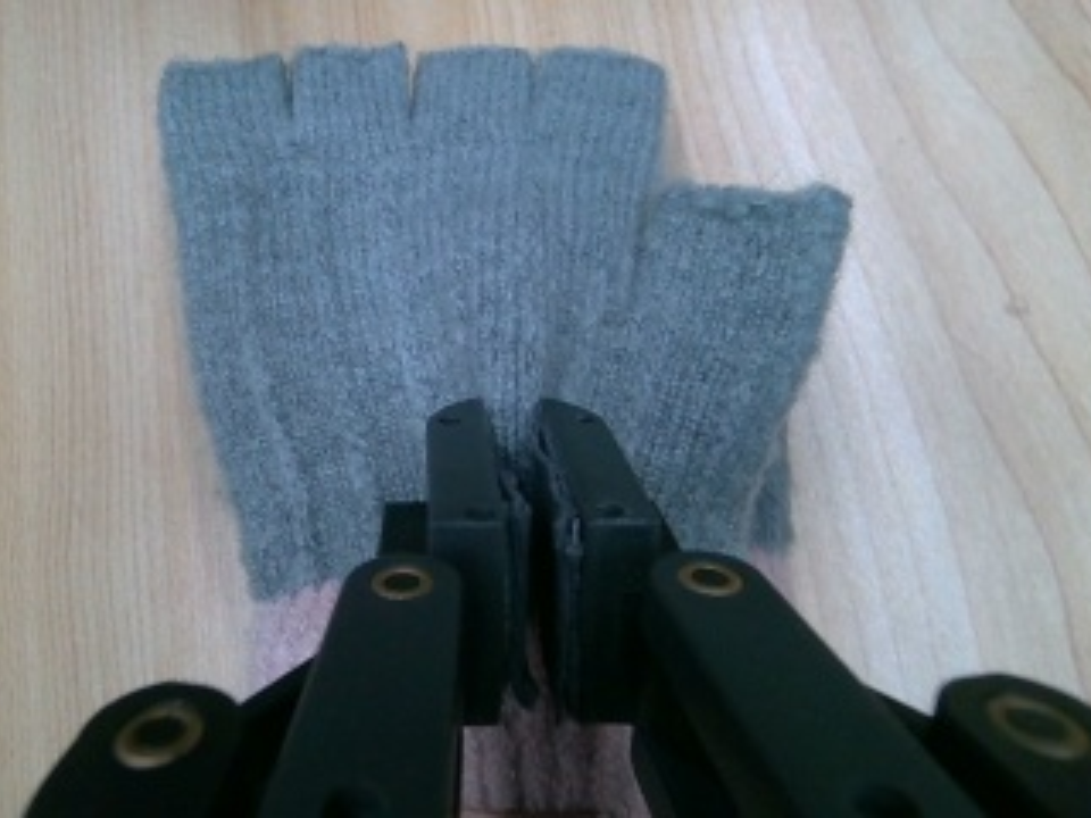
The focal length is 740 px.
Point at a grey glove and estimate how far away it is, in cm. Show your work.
Position in the image: (407, 257)
Edge pixels: (197, 375), (829, 293)
Span in the image = sqrt((829 - 197)^2 + (375 - 293)^2) = 637 px
Actual span ≈ 10.0 cm
Distance = focal length * actual span / span in the image = 740 * 10.0 / 637 = 11.6 cm
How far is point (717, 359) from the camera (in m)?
0.109
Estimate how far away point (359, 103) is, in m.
0.130
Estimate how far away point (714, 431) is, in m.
0.104
